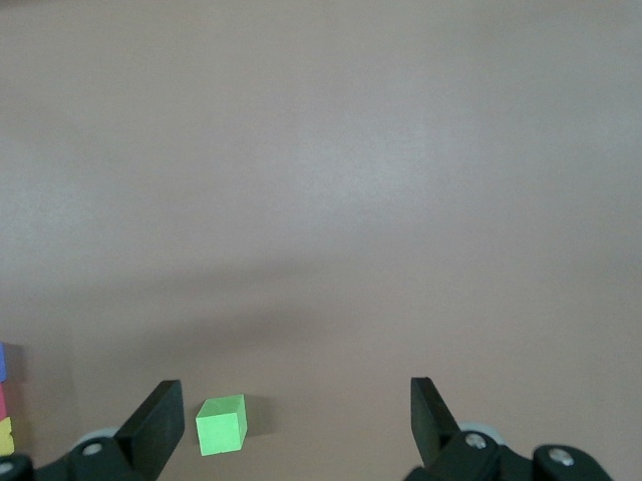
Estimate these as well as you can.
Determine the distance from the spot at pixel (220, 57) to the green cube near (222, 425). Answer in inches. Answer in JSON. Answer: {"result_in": 21.5}
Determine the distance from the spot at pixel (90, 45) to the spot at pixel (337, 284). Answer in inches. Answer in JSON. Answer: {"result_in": 20.4}
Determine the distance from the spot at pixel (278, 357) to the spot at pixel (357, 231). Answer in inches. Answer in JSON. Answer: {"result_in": 9.3}
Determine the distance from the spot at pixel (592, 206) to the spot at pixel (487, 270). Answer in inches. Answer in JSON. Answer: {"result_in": 7.7}
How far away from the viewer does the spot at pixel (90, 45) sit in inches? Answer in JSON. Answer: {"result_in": 22.6}
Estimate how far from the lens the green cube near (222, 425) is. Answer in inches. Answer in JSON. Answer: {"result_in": 22.1}
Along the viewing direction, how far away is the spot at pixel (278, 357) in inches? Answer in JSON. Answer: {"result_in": 24.4}
